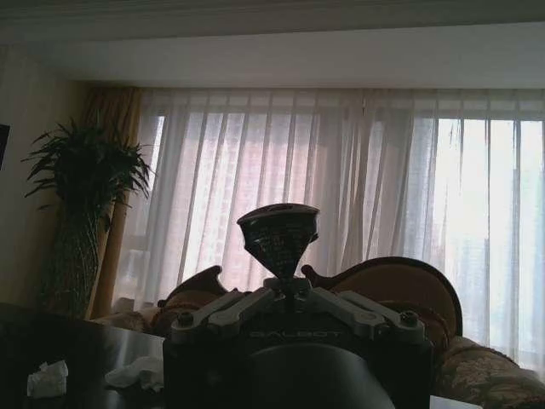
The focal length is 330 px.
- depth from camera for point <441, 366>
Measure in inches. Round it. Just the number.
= 53
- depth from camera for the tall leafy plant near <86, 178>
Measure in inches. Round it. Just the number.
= 83
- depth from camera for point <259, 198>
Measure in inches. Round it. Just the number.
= 105
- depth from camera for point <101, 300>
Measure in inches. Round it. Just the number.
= 108
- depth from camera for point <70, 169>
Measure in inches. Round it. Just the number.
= 83
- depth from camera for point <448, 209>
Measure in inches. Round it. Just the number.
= 92
